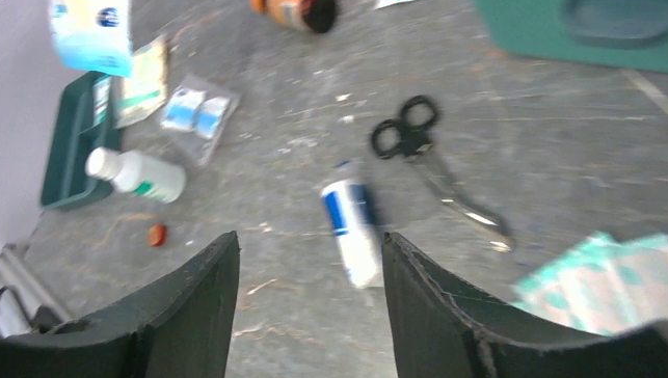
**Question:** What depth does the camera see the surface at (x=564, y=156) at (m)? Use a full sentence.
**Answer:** The camera is separated from the surface at (x=564, y=156) by 0.30 m.

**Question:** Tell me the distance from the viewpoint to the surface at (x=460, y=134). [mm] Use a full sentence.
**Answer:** Looking through the camera, the surface at (x=460, y=134) is about 345 mm away.

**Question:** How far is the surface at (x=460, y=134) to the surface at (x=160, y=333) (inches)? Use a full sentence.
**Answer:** Measured point to point, the surface at (x=460, y=134) and the surface at (x=160, y=333) are 12 in apart.

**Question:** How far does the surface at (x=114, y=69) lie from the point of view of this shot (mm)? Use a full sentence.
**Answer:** The surface at (x=114, y=69) has a depth from the camera of 353 mm.

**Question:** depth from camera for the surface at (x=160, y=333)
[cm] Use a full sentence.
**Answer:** From the lens, the surface at (x=160, y=333) is about 7 cm away.

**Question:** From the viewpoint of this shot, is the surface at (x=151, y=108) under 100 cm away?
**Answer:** Yes

